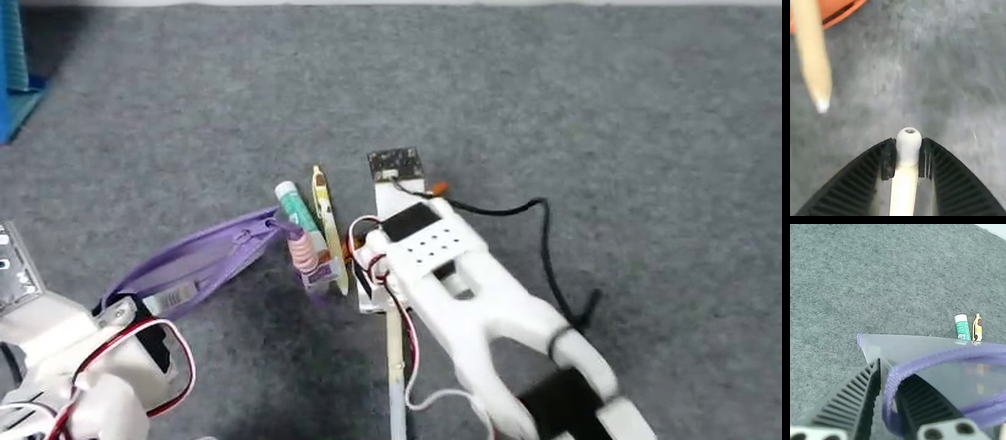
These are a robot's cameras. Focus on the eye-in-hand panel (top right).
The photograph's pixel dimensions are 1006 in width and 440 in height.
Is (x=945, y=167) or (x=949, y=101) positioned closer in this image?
(x=945, y=167)

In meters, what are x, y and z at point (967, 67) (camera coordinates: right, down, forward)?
(0.036, -0.021, 0.131)

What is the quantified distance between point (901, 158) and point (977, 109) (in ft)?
0.165

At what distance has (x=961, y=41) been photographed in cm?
12.7

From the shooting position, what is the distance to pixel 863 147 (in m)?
0.157

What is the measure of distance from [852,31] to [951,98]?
2.43 inches

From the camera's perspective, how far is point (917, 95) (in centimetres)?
14.1

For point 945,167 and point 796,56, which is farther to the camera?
point 796,56

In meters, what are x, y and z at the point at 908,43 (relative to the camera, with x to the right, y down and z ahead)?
(0.005, -0.033, 0.132)

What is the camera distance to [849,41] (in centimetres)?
13.5

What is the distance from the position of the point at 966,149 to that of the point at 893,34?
3.00 inches

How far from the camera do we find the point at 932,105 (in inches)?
5.56

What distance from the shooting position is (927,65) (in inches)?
5.28

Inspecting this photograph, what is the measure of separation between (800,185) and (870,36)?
4.11 inches

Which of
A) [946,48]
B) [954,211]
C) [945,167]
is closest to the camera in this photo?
[954,211]

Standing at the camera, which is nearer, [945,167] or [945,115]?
[945,167]

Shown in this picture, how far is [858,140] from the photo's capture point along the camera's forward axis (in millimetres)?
155

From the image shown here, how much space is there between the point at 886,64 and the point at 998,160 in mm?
85

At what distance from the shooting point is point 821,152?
0.529 feet

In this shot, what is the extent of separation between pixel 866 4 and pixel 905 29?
0.022 metres

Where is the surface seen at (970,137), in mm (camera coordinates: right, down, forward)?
(41, 17, 145)

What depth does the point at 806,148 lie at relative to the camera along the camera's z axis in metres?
0.162

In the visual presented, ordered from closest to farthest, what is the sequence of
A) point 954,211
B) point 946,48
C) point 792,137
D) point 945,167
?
point 954,211 < point 945,167 < point 946,48 < point 792,137
